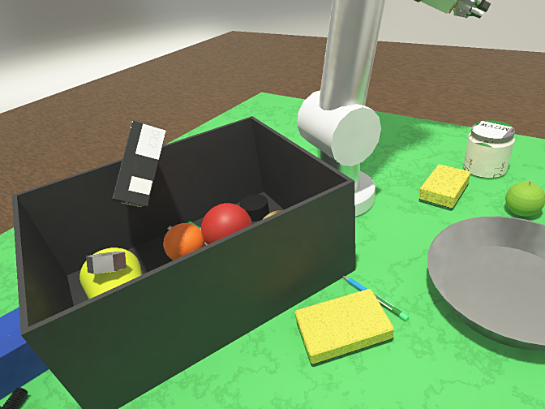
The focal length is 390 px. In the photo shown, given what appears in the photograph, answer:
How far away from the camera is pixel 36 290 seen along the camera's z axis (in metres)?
0.475

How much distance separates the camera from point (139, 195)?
0.487 metres

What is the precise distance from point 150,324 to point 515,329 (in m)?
0.457

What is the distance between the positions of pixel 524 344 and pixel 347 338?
0.208m

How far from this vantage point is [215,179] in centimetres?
75.8

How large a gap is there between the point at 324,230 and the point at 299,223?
50 mm

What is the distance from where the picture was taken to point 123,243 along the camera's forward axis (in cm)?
72.5

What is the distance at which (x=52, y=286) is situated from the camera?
1.836 ft

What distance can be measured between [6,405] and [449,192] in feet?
2.372

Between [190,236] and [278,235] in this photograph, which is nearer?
[278,235]

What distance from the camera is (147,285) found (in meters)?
0.428

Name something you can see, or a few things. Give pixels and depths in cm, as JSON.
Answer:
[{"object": "jar", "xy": [489, 148], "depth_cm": 72.6}, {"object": "box", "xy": [139, 165], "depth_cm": 48.7}, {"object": "pan", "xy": [529, 278], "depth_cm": 54.7}, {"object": "pen", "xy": [379, 299], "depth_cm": 55.2}]

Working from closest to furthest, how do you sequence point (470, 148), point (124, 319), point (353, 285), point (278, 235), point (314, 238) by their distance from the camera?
point (124, 319), point (278, 235), point (314, 238), point (353, 285), point (470, 148)

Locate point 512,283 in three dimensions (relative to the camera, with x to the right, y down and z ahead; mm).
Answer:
(352, 116, 545)

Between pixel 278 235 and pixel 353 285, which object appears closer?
pixel 278 235

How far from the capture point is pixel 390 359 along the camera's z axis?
1.592 ft

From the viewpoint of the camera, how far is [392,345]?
0.500m

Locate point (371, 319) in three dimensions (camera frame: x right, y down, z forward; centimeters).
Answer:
(13.1, 15.1, 50.5)
